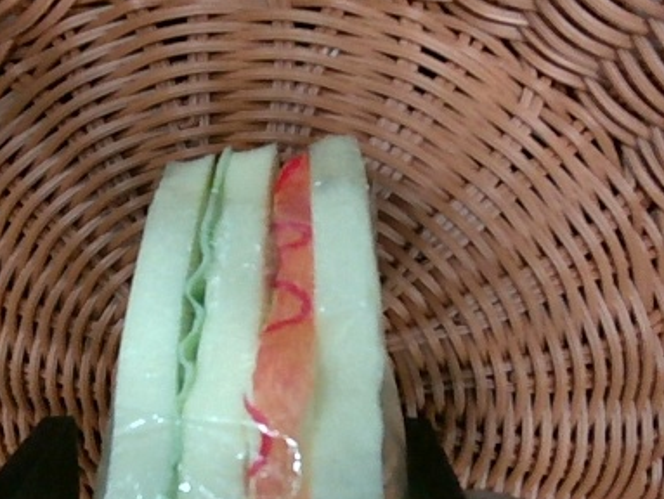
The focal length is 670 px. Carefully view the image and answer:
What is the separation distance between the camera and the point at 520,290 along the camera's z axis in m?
0.17

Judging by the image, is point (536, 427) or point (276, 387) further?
point (536, 427)

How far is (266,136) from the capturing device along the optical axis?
16.5 centimetres

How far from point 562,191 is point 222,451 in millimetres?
103

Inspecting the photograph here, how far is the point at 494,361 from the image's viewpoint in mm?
177

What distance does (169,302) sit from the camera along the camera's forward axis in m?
0.13

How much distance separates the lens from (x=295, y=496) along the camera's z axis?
4.35 inches

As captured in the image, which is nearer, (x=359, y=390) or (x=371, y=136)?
(x=359, y=390)

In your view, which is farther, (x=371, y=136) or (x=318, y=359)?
(x=371, y=136)

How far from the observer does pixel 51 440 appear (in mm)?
138

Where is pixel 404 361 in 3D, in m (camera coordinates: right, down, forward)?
(0.019, 0.029, 0.177)

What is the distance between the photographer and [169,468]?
0.372 ft

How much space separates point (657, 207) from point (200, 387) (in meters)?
0.12

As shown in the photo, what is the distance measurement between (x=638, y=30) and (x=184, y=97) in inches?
4.03

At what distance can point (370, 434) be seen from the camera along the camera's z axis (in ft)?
0.38

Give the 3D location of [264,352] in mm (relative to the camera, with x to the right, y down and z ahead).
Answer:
(-12, 18, 121)

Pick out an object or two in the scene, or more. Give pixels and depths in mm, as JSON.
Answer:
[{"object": "sandwich", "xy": [252, 388], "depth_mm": 118}]
